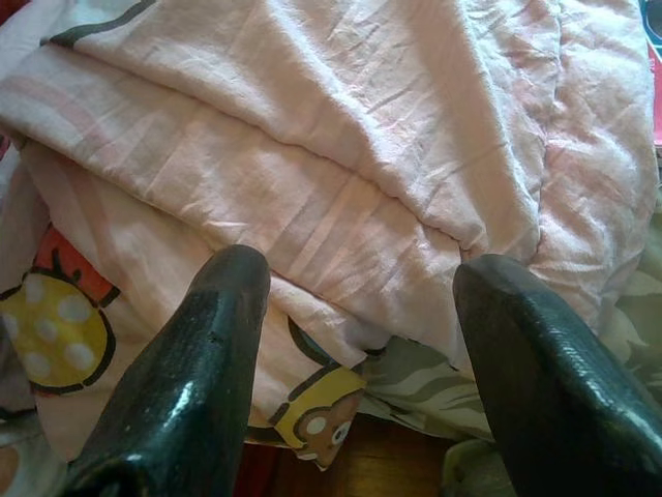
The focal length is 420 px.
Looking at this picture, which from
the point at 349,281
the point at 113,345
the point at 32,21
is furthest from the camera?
the point at 32,21

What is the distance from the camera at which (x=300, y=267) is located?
0.601ft

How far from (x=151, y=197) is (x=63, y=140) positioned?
0.048 meters

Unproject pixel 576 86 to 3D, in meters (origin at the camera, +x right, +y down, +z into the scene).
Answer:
(0.120, -0.077, 0.203)

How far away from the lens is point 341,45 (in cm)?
20.0

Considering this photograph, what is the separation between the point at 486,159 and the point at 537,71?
62 millimetres

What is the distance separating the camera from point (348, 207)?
0.183 metres

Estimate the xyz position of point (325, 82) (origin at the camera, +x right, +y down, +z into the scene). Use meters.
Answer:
(-0.003, -0.073, 0.188)

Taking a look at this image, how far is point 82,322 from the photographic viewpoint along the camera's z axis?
20.6 centimetres

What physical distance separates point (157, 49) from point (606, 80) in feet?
0.709

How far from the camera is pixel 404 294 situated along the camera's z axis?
0.602 feet

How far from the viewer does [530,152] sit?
193mm

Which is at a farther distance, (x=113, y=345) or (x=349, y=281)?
(x=113, y=345)

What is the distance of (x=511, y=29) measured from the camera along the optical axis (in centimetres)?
21.2

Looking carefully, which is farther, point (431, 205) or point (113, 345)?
point (113, 345)

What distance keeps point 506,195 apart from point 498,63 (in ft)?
0.232

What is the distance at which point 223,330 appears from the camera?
0.065m

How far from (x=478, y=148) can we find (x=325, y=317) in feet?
0.334

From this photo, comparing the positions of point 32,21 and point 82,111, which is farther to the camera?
point 32,21

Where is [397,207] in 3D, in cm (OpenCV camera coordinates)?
(2.8, -1.6, 18.3)

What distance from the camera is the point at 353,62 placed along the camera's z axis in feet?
0.649

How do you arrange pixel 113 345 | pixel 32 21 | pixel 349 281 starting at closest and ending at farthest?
pixel 349 281, pixel 113 345, pixel 32 21

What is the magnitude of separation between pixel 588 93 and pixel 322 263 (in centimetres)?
15.4
